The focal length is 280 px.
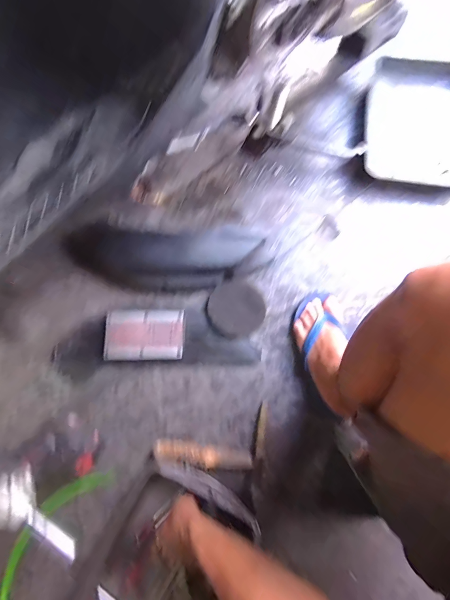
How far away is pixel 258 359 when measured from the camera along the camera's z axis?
0.622m

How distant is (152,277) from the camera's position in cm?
62.7

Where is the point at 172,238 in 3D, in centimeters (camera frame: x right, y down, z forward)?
(-11.2, -13.1, 60.7)

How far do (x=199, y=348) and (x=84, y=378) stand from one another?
0.831 feet

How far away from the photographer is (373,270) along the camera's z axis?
0.681 metres

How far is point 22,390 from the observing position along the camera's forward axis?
25.24 inches

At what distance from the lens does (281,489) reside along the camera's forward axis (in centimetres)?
55.3

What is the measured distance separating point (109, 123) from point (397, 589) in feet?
3.023

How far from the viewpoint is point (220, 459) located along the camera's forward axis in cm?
57.0

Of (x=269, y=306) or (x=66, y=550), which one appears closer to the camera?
(x=66, y=550)

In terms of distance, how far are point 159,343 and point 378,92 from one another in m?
0.859

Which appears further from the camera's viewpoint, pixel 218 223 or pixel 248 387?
pixel 218 223

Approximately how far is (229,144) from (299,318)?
18.17 inches

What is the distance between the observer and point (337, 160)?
67.2cm

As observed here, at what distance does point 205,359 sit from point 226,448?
7.30 inches

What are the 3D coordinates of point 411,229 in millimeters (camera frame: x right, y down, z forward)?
(476, -182, 726)

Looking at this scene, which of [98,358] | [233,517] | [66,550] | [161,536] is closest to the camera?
[66,550]

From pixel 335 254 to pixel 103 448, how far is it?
658mm

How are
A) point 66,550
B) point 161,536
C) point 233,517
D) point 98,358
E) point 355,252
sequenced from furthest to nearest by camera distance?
1. point 355,252
2. point 98,358
3. point 233,517
4. point 161,536
5. point 66,550

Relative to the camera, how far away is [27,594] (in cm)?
56.9

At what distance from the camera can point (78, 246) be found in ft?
2.221

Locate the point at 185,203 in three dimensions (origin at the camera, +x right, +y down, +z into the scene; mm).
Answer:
(-96, -233, 683)
